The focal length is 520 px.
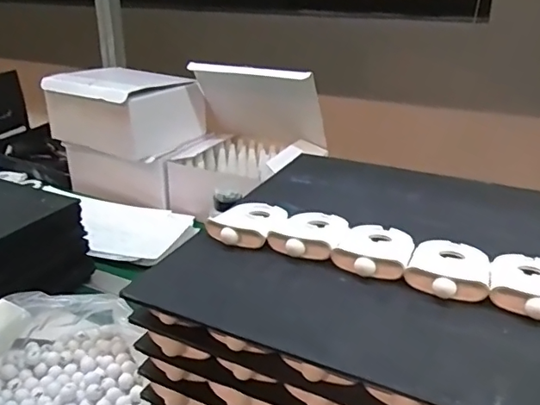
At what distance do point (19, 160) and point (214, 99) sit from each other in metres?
0.595

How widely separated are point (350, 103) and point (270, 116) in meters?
0.977

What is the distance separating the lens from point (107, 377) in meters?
0.544

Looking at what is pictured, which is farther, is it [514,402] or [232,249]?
[232,249]

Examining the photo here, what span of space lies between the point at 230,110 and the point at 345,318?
2.399 ft

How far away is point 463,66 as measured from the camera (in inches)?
74.21

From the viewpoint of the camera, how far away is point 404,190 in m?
0.566

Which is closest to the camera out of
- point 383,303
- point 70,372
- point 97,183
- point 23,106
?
point 383,303

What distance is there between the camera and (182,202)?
0.990 meters

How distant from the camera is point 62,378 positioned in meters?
0.554

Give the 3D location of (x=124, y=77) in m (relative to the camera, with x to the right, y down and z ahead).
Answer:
(-0.325, -0.278, 1.147)

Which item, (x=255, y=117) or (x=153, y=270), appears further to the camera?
(x=255, y=117)

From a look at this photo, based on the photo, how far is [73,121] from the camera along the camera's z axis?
39.87 inches

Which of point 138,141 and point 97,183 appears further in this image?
point 97,183

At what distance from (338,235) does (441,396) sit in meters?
0.175

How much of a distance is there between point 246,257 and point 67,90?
0.714 metres

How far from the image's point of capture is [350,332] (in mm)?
345

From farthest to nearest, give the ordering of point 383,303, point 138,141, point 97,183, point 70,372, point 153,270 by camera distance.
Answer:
point 97,183 → point 138,141 → point 70,372 → point 153,270 → point 383,303

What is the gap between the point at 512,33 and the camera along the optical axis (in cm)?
160.1

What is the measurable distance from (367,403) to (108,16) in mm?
994

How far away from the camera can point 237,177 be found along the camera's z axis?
3.273 feet

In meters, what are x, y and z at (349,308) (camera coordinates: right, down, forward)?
(0.056, 0.074, 0.370)

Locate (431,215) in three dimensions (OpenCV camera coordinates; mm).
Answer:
(155, 13, 508)
